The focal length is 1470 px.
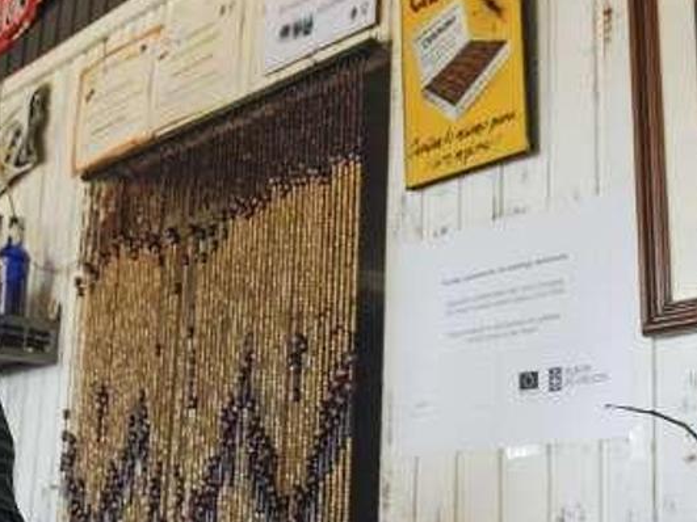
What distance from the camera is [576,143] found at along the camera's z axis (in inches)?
84.6

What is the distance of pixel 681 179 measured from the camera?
1.97 meters

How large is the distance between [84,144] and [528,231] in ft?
4.92

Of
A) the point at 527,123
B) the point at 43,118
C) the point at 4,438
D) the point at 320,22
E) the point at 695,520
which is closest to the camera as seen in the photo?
the point at 4,438

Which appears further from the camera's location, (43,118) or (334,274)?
(43,118)

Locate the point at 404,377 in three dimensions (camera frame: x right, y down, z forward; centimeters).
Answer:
(9, 18, 236)

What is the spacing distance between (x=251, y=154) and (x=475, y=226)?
64 centimetres

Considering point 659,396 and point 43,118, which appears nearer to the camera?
point 659,396

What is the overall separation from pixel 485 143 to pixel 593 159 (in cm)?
22

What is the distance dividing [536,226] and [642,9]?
341 mm

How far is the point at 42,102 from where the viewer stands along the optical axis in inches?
142

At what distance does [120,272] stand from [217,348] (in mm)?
453

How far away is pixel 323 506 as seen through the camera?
242cm

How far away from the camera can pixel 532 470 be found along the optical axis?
2103 millimetres

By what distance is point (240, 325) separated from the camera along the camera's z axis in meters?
2.73

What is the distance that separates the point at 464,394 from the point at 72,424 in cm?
127

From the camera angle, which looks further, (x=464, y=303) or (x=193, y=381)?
(x=193, y=381)

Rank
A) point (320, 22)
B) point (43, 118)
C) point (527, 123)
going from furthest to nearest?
point (43, 118) → point (320, 22) → point (527, 123)

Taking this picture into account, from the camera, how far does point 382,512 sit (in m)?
2.33

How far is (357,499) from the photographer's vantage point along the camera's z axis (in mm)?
2377

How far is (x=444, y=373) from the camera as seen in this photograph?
2.29 m

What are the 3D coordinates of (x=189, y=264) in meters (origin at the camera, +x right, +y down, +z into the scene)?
(-0.32, 0.01, 2.92)

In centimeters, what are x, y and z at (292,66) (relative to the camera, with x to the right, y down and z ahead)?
(-10, -36, 273)
